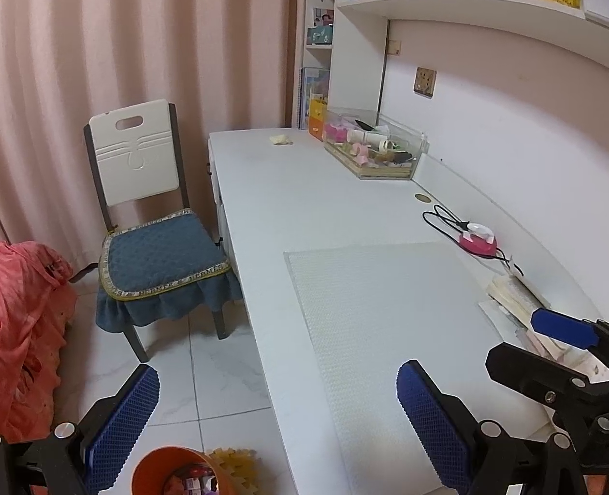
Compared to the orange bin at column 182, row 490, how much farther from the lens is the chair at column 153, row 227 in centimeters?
About 50.1 cm.

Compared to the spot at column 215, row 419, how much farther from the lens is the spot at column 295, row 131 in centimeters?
About 32.9 cm.

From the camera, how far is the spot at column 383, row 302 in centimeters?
About 44.4 cm.

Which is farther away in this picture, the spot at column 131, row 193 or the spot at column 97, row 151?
The spot at column 131, row 193.

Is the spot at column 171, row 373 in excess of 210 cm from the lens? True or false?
False.

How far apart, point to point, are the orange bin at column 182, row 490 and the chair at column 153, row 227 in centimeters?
About 96.5 cm.

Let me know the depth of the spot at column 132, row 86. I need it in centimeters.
About 96.9 cm.

